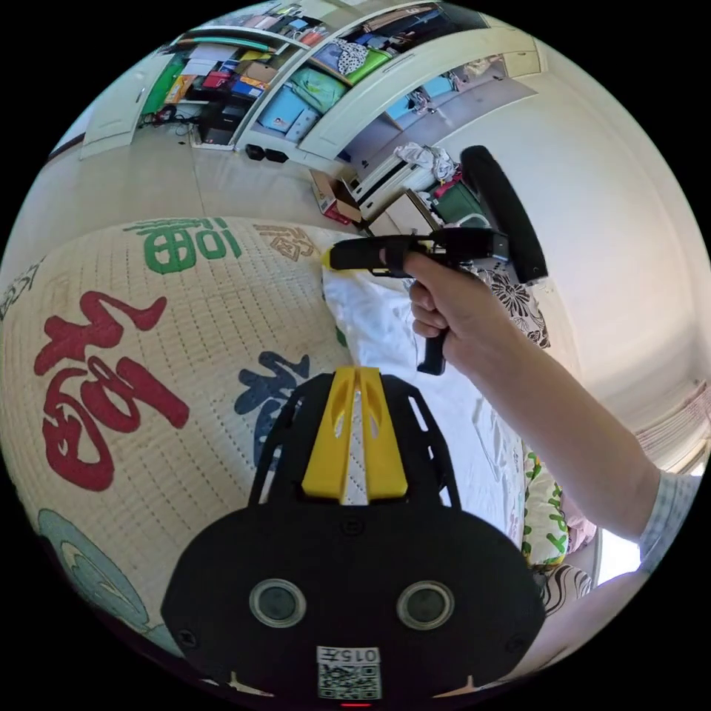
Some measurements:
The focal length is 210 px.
Operator: I want to know how far the spot at pixel 273,321 is from the camera. (Unit: millimetres) A rough figure will do. Just the number.
Robot: 179
Operator: I want to know how far the spot at pixel 334,204 is from the camera. (Unit: millimetres) A rough figure will do. Just the number.
Robot: 1163
Operator: Distance from camera: which is greater, the spot at pixel 224,465 or the spot at pixel 438,201?
Robot: spot at pixel 438,201
Operator: Find the distance between the spot at pixel 334,204 and the spot at pixel 224,465. (Unit: millimetres) A rough figure will do. Just the number.
Robot: 1548
Operator: Which is the more distant of the spot at pixel 248,225 and the spot at pixel 494,481?
Robot: spot at pixel 494,481
Operator: How far is the spot at pixel 303,252 away from the spot at pixel 494,481, in millimetres? A rough figure will do. Just the number.
Robot: 663
